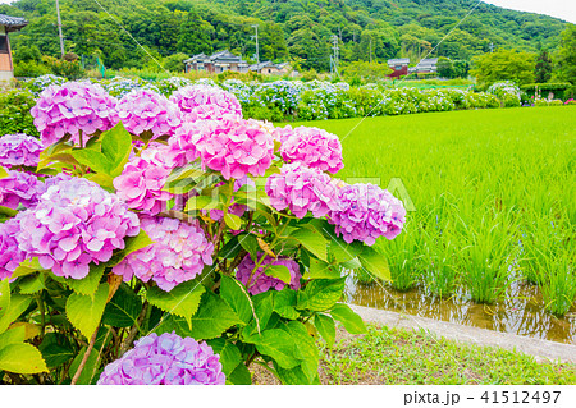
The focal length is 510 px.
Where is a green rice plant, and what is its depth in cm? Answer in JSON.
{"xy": [489, 257], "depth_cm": 268.3}
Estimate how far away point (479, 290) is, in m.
2.57
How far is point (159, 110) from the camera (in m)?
1.65
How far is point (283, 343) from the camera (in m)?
1.45
